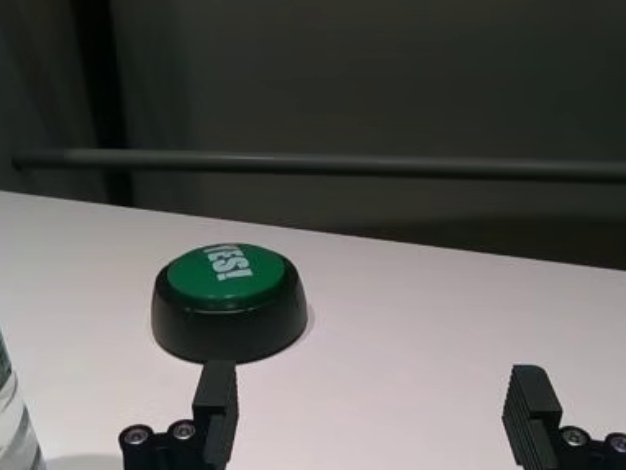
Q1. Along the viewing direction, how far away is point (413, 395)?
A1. approx. 300 millimetres

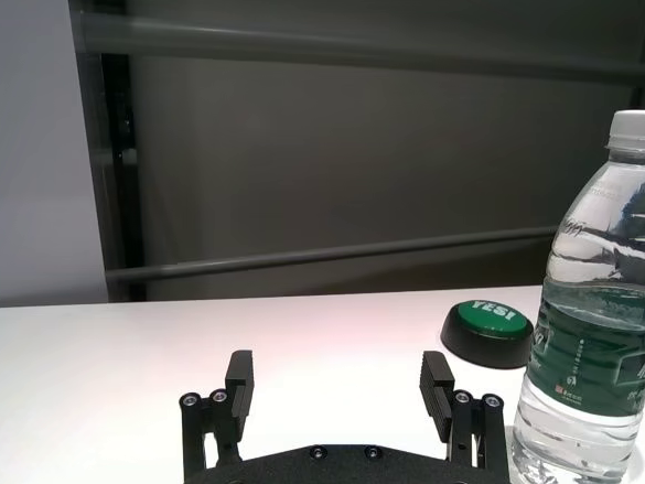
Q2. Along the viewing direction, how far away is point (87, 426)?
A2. approx. 298 millimetres

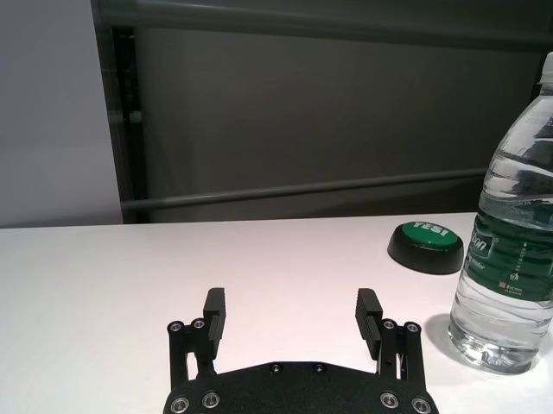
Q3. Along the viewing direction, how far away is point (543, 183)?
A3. approx. 206 millimetres

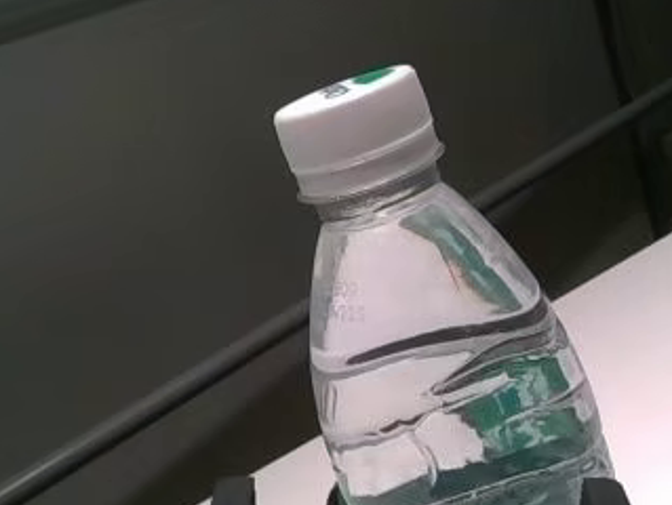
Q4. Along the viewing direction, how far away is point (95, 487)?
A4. approx. 858 millimetres

